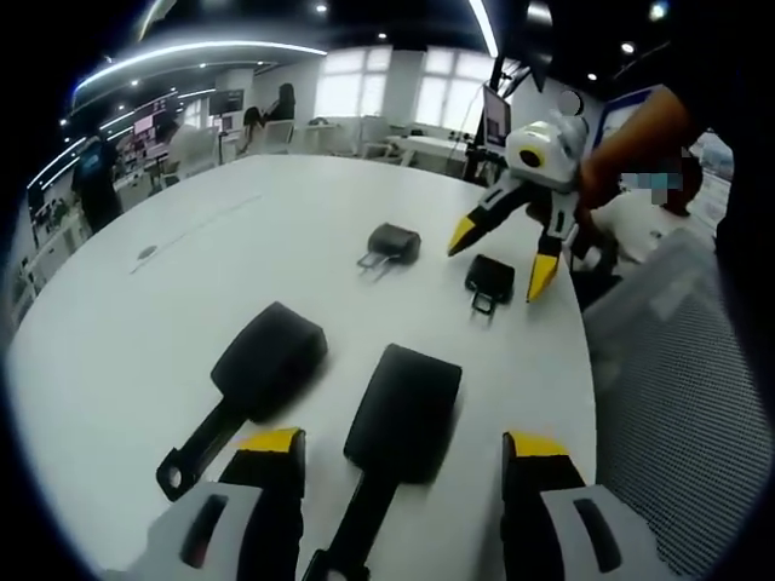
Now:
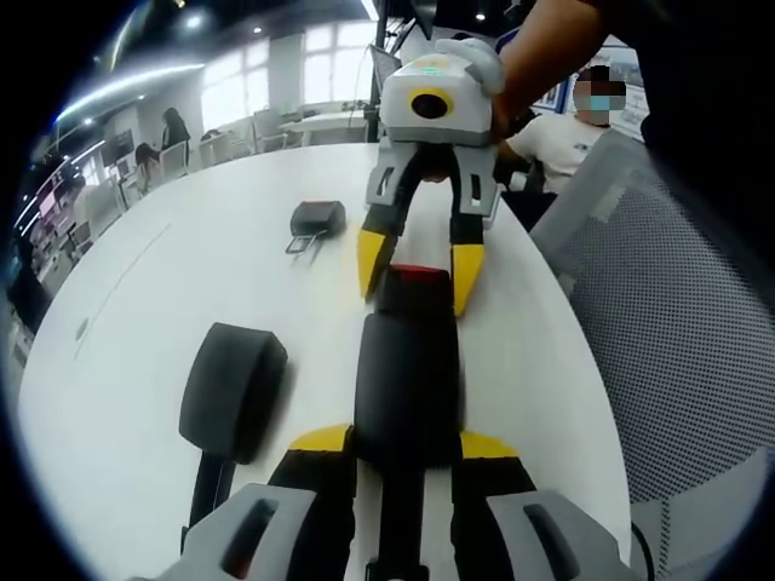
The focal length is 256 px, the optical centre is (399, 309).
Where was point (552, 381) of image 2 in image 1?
hidden
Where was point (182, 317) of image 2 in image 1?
[247, 285]
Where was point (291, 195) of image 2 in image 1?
[378, 211]
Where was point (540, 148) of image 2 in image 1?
[619, 228]
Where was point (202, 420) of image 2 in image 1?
[236, 375]
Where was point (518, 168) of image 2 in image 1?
[596, 242]
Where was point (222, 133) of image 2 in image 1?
[330, 124]
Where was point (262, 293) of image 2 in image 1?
[325, 291]
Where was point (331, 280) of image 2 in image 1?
[388, 301]
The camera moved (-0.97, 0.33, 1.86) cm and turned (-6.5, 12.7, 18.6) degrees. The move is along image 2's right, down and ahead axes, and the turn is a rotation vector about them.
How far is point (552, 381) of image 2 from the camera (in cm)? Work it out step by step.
Same point in image 1: hidden, so can't triangulate
Depth by eye ≈ 15.0 cm
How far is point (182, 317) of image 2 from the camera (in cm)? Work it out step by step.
Same point in image 1: (247, 285)
Lens distortion: too large to triangulate
Depth by eye ≈ 16.5 cm
